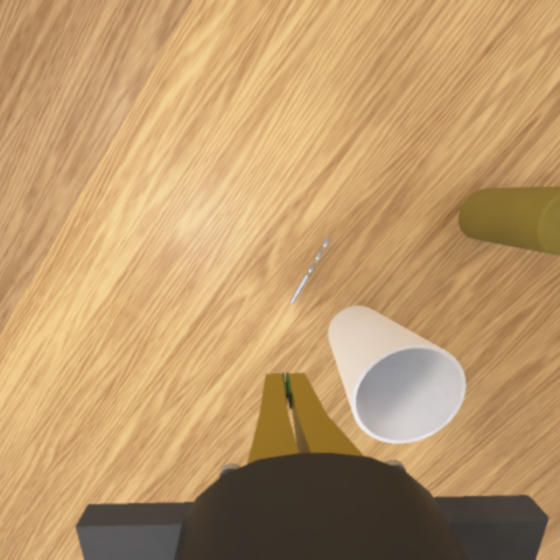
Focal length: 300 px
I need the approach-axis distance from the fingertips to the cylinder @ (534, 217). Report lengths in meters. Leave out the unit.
0.110

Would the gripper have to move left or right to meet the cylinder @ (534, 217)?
right

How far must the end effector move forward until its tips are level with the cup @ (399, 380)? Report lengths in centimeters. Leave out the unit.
13.2

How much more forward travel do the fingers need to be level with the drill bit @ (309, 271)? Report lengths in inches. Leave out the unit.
7.1

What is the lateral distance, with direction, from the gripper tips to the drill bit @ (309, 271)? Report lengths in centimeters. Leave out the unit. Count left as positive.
-4.1

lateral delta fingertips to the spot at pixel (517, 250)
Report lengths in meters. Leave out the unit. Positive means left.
-0.260

